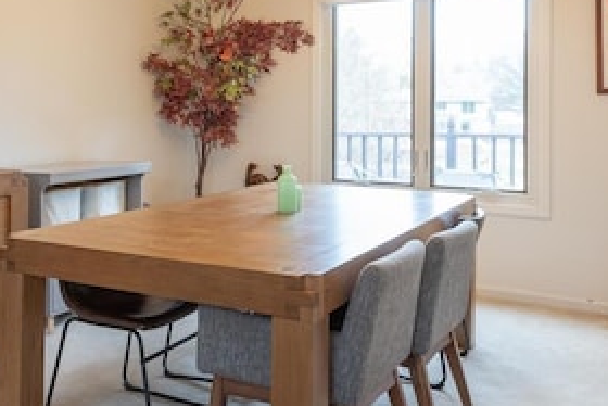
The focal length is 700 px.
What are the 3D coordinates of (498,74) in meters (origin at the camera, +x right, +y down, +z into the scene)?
(1.23, -0.85, 4.76)

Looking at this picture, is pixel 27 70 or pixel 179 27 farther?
pixel 179 27

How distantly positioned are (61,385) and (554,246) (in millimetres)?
3069

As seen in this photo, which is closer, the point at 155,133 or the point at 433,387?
the point at 433,387

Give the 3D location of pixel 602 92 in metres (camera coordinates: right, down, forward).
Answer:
(1.72, -0.67, 4.43)

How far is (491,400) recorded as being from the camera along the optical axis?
315 centimetres

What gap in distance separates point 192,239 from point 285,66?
320 centimetres

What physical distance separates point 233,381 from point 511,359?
1.98m

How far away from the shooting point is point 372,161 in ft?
17.0

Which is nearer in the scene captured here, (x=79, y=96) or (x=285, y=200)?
(x=285, y=200)

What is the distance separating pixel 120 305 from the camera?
8.21 feet

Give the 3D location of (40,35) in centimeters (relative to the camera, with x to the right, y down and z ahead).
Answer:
(-162, -102, 406)

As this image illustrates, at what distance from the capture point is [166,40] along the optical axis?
203 inches

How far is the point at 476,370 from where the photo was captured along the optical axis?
11.5 ft

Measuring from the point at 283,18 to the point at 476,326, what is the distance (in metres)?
2.47

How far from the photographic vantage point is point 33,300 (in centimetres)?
219

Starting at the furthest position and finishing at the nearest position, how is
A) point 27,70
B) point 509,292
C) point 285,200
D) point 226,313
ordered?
point 509,292 → point 27,70 → point 285,200 → point 226,313

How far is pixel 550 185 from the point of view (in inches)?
182

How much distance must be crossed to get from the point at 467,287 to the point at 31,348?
1.68 meters

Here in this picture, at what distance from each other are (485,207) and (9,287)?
3373mm

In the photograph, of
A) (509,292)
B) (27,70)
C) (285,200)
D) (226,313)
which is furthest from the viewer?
(509,292)

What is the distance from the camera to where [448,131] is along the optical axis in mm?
4917

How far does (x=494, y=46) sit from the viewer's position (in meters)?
4.75
